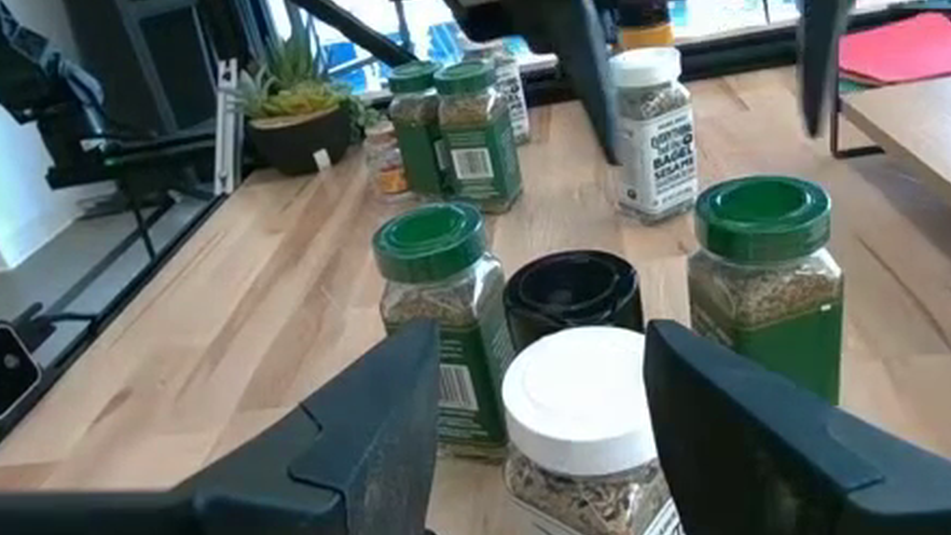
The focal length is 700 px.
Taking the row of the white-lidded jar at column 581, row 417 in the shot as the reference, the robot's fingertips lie above it.
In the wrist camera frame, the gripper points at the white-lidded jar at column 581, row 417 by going down.
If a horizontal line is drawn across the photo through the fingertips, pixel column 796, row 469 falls below it.
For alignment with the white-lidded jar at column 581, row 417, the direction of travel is right.
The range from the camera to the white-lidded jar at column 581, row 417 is 0.168 m.
